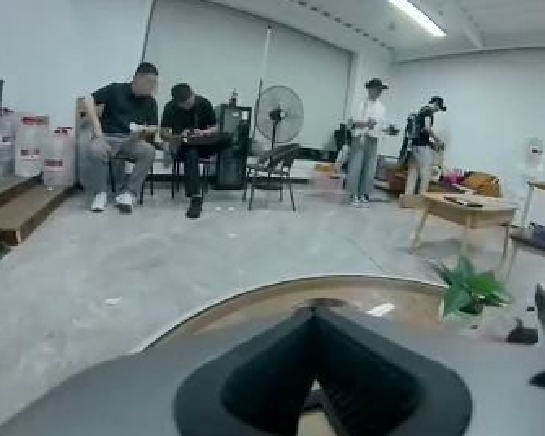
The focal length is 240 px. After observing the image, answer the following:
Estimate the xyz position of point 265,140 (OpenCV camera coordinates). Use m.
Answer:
(-0.112, -1.136, 3.511)

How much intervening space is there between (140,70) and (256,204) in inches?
64.39

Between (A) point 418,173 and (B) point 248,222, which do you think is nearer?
(B) point 248,222

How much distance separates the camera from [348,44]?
341.5 cm

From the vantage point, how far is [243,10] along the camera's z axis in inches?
108.65

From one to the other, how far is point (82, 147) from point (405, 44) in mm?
5115

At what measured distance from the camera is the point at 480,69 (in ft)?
8.23

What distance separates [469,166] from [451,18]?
86.38 inches

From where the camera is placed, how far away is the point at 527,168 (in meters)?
2.20

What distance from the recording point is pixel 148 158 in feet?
6.32

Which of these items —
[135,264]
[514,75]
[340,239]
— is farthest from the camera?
[514,75]

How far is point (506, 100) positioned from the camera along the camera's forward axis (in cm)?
229.9

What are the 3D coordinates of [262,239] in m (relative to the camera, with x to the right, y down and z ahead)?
(-0.067, 0.149, 1.675)

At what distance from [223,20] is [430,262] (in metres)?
3.81

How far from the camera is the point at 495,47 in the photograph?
83.35 inches

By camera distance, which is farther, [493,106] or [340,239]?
[493,106]

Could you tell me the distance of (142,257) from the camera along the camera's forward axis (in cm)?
125.7

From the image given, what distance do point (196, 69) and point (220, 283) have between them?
10.000ft

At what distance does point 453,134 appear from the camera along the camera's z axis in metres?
3.14

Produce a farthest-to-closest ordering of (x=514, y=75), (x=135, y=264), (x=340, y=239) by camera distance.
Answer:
(x=514, y=75) > (x=340, y=239) > (x=135, y=264)

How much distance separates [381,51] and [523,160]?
3.15m

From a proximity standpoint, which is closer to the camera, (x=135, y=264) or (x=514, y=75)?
(x=135, y=264)

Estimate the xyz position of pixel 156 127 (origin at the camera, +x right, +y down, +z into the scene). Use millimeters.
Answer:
(-1089, -803, 2107)
